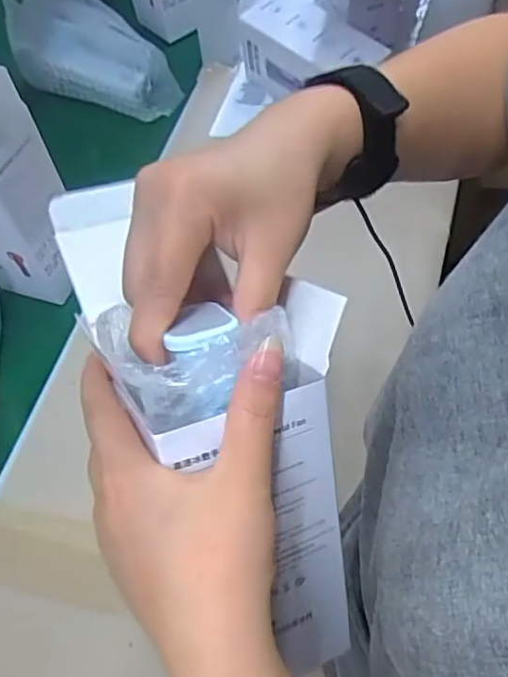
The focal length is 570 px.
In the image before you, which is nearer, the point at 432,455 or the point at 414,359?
the point at 432,455

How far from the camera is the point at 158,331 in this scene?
0.22 m

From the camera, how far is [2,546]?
0.47 metres

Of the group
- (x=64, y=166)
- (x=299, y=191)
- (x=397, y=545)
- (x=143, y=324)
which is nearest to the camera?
(x=397, y=545)

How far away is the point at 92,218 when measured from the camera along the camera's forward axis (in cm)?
28.6

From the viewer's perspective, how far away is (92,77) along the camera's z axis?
0.76 metres

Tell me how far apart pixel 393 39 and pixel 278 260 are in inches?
25.33

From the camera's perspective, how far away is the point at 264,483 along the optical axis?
0.630ft

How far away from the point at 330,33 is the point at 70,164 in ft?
1.10

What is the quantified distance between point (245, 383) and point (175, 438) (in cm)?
3.2

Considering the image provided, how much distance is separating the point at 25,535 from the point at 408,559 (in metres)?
0.40

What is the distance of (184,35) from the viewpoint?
0.87 meters

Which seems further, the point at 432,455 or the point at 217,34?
the point at 217,34

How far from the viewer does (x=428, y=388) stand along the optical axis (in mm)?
214

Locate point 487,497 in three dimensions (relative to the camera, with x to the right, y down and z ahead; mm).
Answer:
(72, 49, 164)

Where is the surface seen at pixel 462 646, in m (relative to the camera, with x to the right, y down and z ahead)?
(0.059, 0.087, 0.144)

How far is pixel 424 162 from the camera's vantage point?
35.4 cm

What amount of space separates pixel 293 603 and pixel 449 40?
304 mm

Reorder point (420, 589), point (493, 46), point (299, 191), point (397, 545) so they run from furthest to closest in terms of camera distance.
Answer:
point (493, 46)
point (299, 191)
point (397, 545)
point (420, 589)

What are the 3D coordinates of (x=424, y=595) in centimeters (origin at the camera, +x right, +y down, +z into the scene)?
(5.3, 8.0, 16.1)

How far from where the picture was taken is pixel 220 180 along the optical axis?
230 millimetres

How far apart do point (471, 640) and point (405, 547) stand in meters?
0.04

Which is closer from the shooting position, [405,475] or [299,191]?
[405,475]
